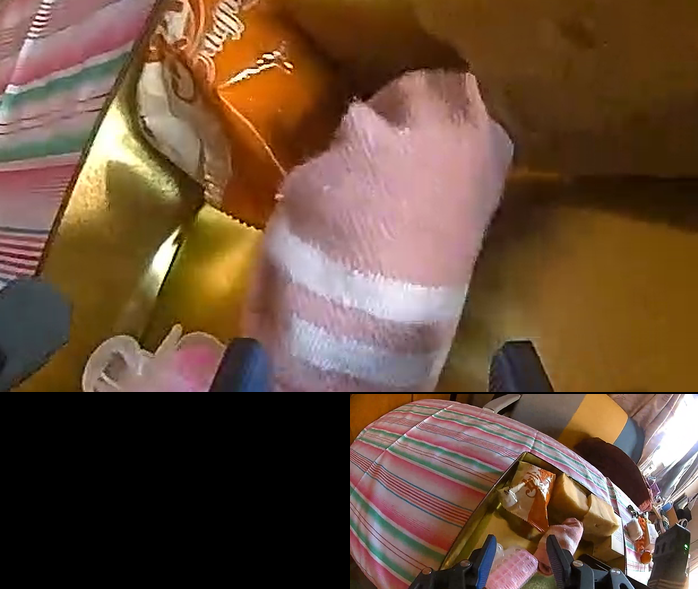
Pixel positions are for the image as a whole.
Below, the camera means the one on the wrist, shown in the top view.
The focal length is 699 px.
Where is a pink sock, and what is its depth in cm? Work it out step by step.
Position in the image: (379, 270)
Edge pixels: (262, 235), (465, 302)
Apparent size = √((465 - 262)² + (302 - 235)²) = 214 px
Physical size ≈ 4.6 cm
Depth = focal length × physical size / apparent size = 699 × 4.6 / 214 = 15.0 cm
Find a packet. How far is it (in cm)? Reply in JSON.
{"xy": [242, 70], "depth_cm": 18.5}
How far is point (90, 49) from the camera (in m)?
0.389
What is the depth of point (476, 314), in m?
0.175
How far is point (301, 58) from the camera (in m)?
0.189
